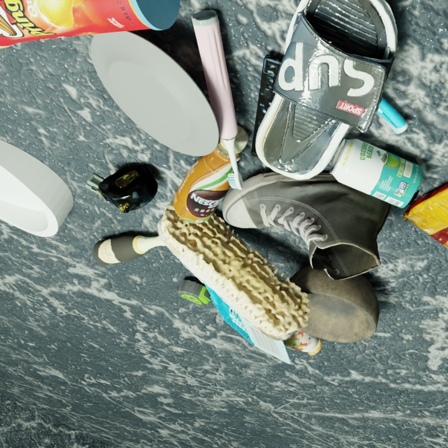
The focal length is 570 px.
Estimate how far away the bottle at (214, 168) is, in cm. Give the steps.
Edges: (243, 128), (183, 218)
Physical span across the line of sight ≈ 14.4 cm
Apparent span = √((243 - 183)² + (218 - 128)²) = 108 px
Depth = focal length · physical span / apparent span = 570 · 14.4 / 108 = 76.0 cm
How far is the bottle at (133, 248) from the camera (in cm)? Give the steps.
Edges: (94, 256), (161, 240)
Physical span across the line of sight ≈ 12.0 cm
Apparent span = √((161 - 94)² + (256 - 240)²) = 69 px
Depth = focal length · physical span / apparent span = 570 · 12.0 / 69 = 99.1 cm
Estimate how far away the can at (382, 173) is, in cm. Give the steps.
Edges: (337, 154), (419, 189)
Physical span across the line of sight ≈ 10.5 cm
Apparent span = √((419 - 337)² + (189 - 154)²) = 89 px
Depth = focal length · physical span / apparent span = 570 · 10.5 / 89 = 67.2 cm
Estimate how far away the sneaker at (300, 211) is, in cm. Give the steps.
Edges: (230, 190), (380, 265)
Physical span across the line of sight ≈ 21.6 cm
Apparent span = √((380 - 230)² + (265 - 190)²) = 168 px
Depth = focal length · physical span / apparent span = 570 · 21.6 / 168 = 73.3 cm
